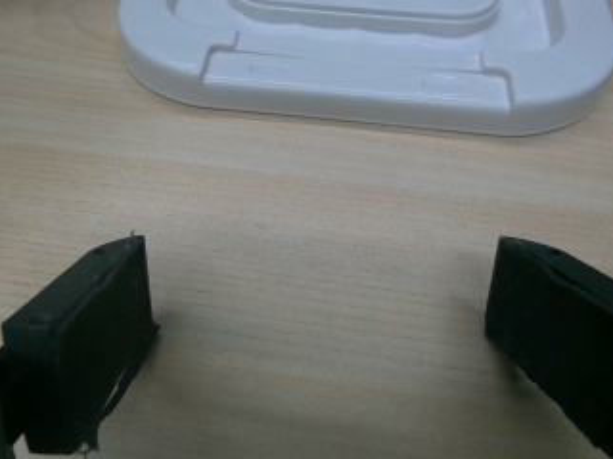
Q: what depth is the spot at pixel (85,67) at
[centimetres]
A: 14.1 centimetres
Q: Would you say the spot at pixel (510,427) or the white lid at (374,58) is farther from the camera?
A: The white lid at (374,58)
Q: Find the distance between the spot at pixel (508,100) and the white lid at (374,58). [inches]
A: 1.7 inches
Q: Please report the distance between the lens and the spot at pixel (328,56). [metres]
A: 0.139 metres
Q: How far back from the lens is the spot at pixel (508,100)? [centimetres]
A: 12.5 centimetres
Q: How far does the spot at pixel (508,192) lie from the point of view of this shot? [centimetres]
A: 12.2 centimetres
